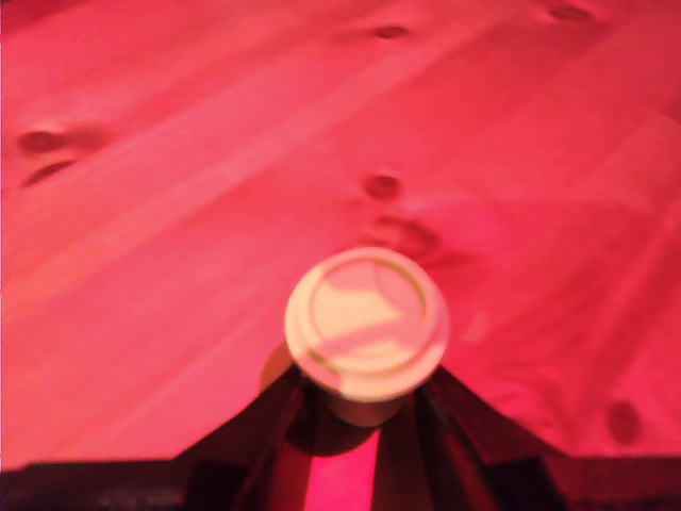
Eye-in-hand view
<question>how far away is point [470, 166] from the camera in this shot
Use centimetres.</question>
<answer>Approximately 19.5 cm</answer>
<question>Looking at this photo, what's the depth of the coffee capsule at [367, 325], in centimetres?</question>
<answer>Approximately 10.2 cm</answer>
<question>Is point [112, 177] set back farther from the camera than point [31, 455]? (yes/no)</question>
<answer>Yes</answer>
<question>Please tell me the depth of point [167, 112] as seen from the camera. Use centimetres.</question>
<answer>Approximately 19.9 cm</answer>
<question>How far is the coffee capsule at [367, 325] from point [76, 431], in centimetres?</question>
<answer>Approximately 8.4 cm</answer>
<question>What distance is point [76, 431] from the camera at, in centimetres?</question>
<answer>Approximately 12.5 cm</answer>
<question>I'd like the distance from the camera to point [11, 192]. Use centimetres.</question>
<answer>Approximately 16.9 cm</answer>
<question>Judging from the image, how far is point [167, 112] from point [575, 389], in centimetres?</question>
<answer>Approximately 18.1 cm</answer>
